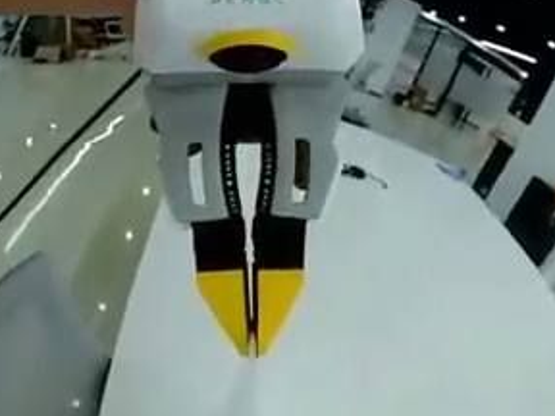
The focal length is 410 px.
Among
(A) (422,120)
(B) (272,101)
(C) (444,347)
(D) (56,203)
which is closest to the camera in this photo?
(B) (272,101)

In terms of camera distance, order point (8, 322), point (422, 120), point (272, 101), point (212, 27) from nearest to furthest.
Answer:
point (212, 27) → point (272, 101) → point (8, 322) → point (422, 120)

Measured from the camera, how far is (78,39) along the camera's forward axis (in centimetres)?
481.1

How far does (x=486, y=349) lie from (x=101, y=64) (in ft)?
19.110

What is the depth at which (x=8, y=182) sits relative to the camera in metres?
2.308

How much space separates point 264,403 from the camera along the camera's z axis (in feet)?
1.430

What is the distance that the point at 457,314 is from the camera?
0.745 m

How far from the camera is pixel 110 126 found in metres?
3.506

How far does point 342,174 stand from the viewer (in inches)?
46.15

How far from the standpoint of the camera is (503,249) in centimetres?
119.5

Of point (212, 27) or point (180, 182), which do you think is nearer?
point (212, 27)

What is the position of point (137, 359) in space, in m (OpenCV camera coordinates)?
(-0.166, 0.172, 0.434)

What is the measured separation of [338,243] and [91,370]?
1.789 ft

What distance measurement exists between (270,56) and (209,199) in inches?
2.68

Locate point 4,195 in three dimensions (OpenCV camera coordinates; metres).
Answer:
(-1.699, -0.203, 2.183)

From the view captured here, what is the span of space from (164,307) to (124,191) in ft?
7.564

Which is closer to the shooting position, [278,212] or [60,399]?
[278,212]

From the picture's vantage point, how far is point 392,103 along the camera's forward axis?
5.896 meters

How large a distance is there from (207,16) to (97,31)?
589.2 cm

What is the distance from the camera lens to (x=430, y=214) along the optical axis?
1.168 metres

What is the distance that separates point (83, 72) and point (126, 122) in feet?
5.990

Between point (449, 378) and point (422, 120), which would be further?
point (422, 120)

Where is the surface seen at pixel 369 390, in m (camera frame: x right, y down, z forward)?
(0.128, 0.242, 0.503)
